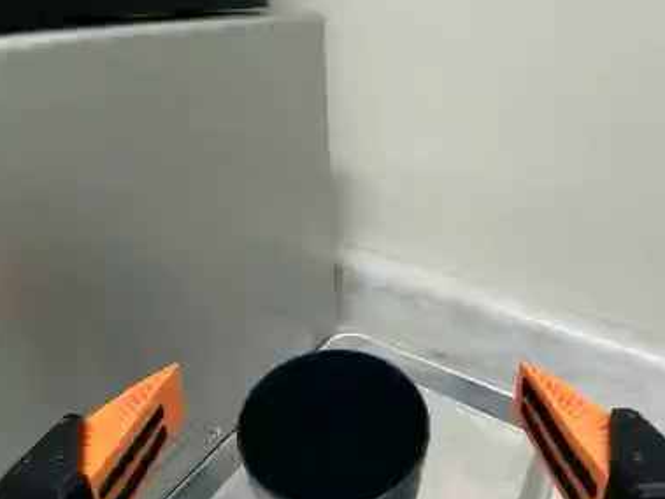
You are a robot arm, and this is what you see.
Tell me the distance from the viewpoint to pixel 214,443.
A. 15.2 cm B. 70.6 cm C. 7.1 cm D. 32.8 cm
D.
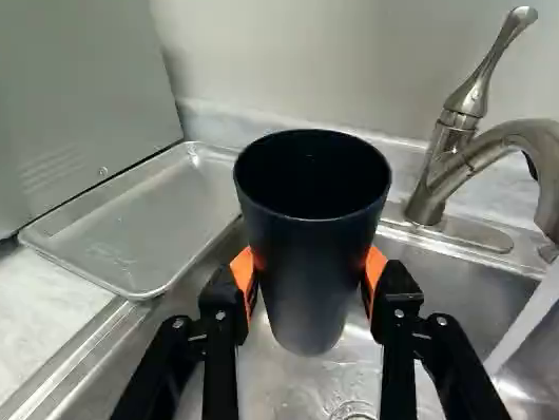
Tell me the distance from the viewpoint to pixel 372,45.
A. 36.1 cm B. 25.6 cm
A.
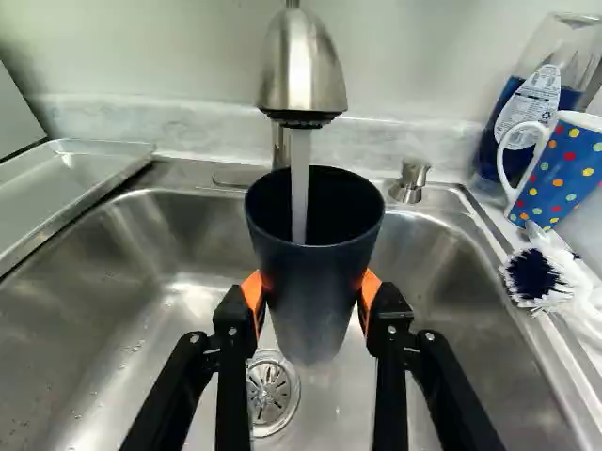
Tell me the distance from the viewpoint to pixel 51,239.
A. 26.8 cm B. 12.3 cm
A.
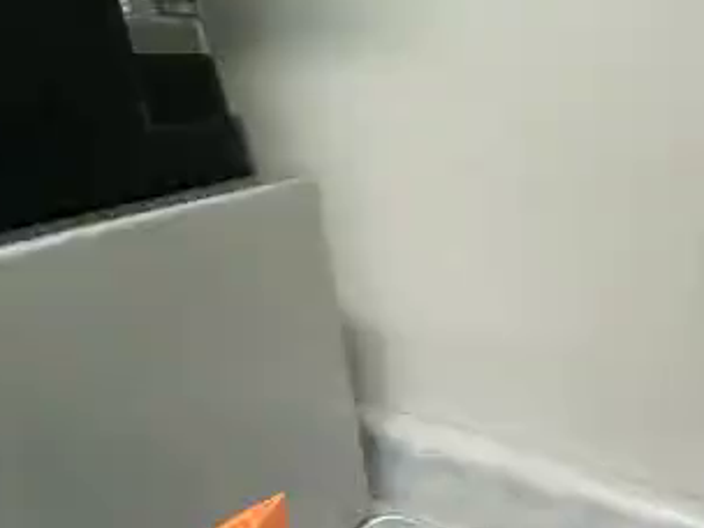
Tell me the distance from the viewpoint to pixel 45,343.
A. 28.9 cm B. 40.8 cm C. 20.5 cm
A.
